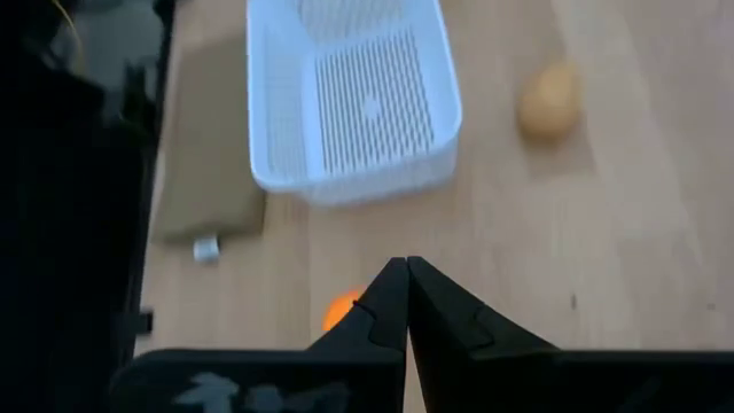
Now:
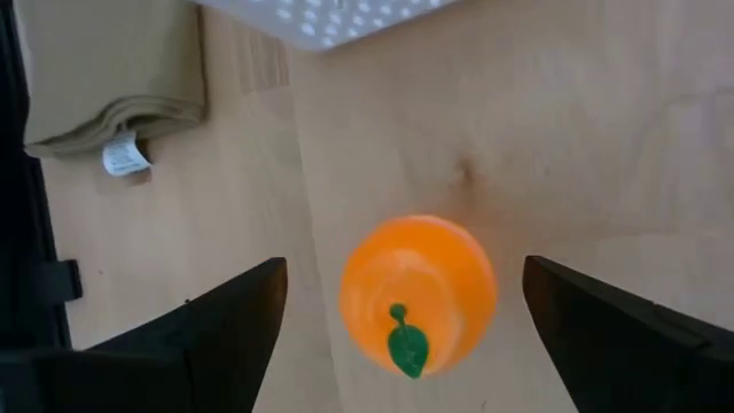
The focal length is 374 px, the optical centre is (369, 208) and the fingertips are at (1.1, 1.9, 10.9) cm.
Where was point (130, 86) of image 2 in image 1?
[226, 214]
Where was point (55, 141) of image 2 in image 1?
[172, 234]
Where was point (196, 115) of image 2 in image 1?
[256, 231]
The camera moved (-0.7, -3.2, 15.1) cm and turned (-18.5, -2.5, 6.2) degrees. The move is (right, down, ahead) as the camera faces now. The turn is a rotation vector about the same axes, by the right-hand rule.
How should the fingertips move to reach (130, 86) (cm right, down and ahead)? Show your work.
Match in image 1: (226, 214)
Lens distortion: small
Without the rotation = (226, 214) rotated by (18.5, 2.5, -6.2) degrees = (234, 106)
Disparity in x = 234 - 130 = 104 px
Pixels from centre = 234 - 369 = -135 px
Depth = (focal length * move right - pixels from centre * move ahead) / disparity = (374 * (-0.7) - (-135) * 15.1) / 104 = (-261.8 - (-2038.5)) / 104 = 1776.7 / 104 = 17.1 cm
Right of the camera ≈ -11.1 cm
Down from the camera ≈ -5.6 cm
Offset = (right, down, depth) - fingertips = (-11.1, -5.6, 17.1) - (1.1, 1.9, 10.9) = (-12.2, -7.5, 6.2) cm
If I closed now, would that point be between the fingertips? no
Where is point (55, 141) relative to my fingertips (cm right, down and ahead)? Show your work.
Match in image 1: (172, 234)
Lens distortion: small
Without the rotation = (172, 234) rotated by (18.5, 2.5, -6.2) degrees = (186, 133)
Disparity in x = 186 - 55 = 131 px
Pixels from centre = 186 - 369 = -183 px
Depth = (focal length * move right - pixels from centre * move ahead) / disparity = (374 * (-0.7) - (-183) * 15.1) / 131 = (-261.8 - (-2763.3)) / 131 = 2501.5 / 131 = 19.1 cm
Right of the camera ≈ -16.2 cm
Down from the camera ≈ -3.4 cm
Offset = (right, down, depth) - fingertips = (-16.2, -3.4, 19.1) - (1.1, 1.9, 10.9) = (-17.3, -5.3, 8.2) cm
If I closed now, would that point be between the fingertips? no
